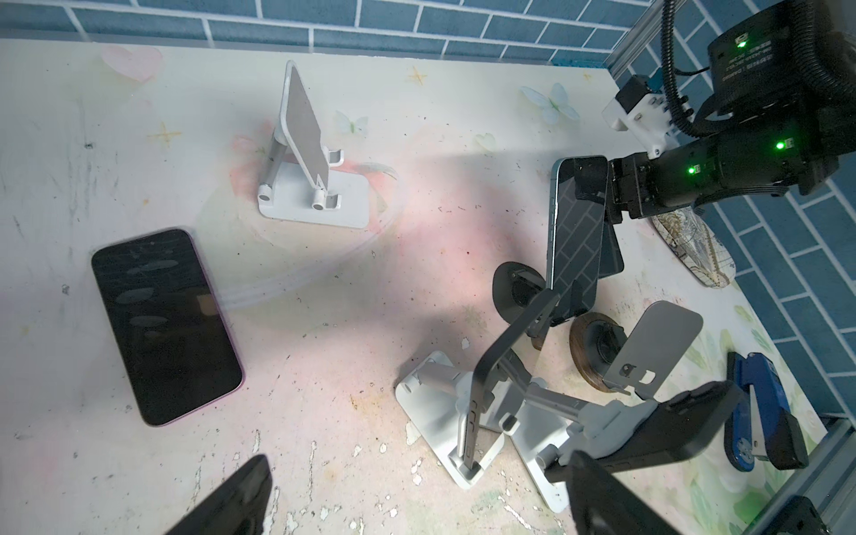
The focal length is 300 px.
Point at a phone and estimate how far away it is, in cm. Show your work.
Location: (183, 366)
Opposite edges: (139, 238), (196, 408)
Size in pixels = sqrt((196 - 139)**2 + (408 - 238)**2) = 179 px
Physical size ~ 14.8 cm
Distance = focal length * physical size / size in pixels = 300 * 14.8 / 179 = 24.8 cm
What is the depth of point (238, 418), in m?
0.25
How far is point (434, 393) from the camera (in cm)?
29.6
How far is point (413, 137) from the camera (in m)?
0.41
